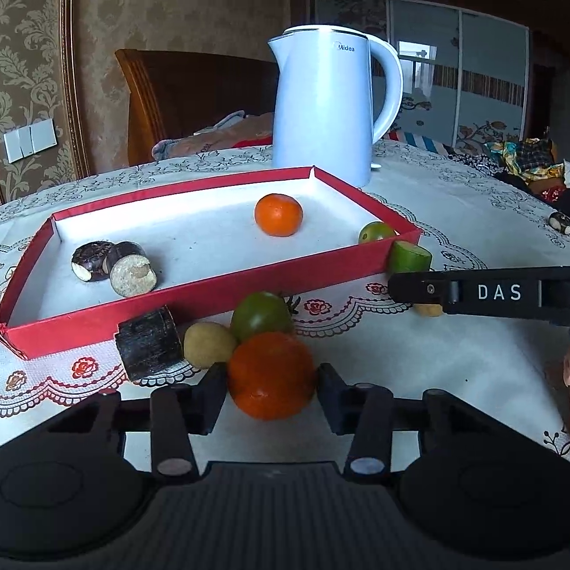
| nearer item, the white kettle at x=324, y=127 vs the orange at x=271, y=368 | The orange |
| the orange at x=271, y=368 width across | 4 cm |
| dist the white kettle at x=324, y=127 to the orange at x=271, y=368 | 37 cm |
